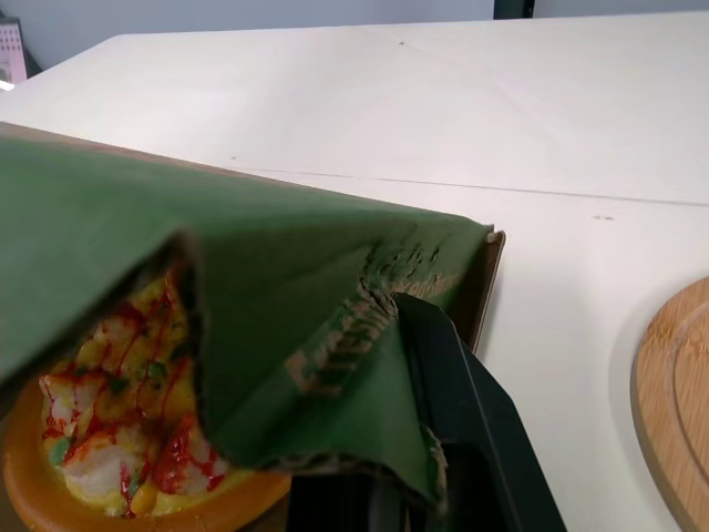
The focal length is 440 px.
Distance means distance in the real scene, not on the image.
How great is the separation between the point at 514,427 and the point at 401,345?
2.1 centimetres

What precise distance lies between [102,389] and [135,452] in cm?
3.7

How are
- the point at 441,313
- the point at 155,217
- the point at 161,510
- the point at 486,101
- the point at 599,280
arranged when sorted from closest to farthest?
the point at 155,217, the point at 441,313, the point at 161,510, the point at 599,280, the point at 486,101

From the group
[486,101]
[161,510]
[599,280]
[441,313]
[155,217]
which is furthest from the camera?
[486,101]

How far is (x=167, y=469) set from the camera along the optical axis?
0.19 m

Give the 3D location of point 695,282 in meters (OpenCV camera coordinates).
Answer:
(0.182, 0.007, 0.227)

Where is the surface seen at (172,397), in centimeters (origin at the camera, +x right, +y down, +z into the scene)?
(-8.8, 6.2, 20.6)

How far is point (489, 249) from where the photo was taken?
0.21 metres

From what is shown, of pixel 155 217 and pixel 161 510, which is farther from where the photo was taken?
pixel 161 510

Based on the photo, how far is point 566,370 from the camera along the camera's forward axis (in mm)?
216

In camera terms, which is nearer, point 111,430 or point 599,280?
point 111,430

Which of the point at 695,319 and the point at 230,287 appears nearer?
the point at 230,287

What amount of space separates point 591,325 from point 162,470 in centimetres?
22.5

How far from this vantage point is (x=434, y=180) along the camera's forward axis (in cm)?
34.9

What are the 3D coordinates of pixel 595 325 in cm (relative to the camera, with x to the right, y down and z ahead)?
(13.1, 3.1, 23.3)

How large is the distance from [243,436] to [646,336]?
222 millimetres

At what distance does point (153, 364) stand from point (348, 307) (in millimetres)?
176

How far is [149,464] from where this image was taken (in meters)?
0.19

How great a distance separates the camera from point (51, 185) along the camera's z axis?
2.41 inches

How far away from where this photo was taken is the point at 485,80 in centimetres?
46.4

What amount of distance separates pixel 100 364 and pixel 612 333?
26.4cm

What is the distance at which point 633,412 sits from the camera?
195 mm

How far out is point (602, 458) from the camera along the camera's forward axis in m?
0.18
